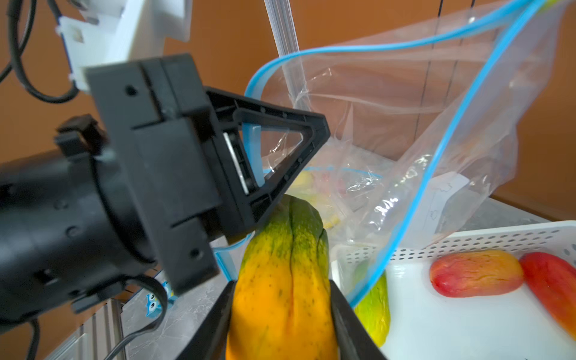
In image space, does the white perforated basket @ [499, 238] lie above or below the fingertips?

Above

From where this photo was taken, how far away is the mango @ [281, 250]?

3.5 inches

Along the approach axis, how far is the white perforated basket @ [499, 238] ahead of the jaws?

6.8 inches

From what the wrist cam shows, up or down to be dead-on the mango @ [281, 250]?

Up

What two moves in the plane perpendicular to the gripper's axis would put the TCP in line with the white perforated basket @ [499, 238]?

12.8 inches to the right and 4.9 inches down

